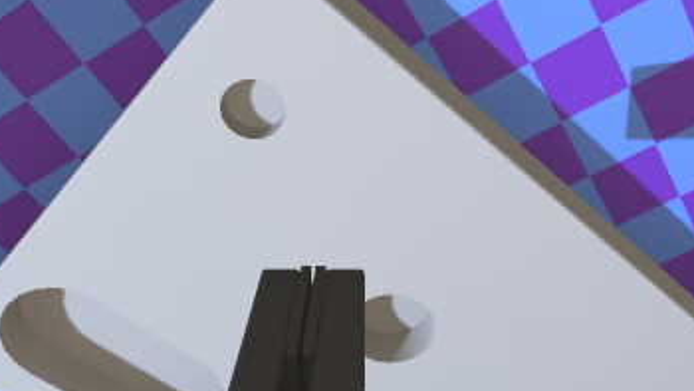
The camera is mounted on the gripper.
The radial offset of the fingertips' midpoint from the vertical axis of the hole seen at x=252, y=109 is 0.8 inches.
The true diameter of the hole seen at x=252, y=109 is 0.5 inches.
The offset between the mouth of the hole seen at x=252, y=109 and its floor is 0.2 inches.
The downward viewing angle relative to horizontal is 59°.
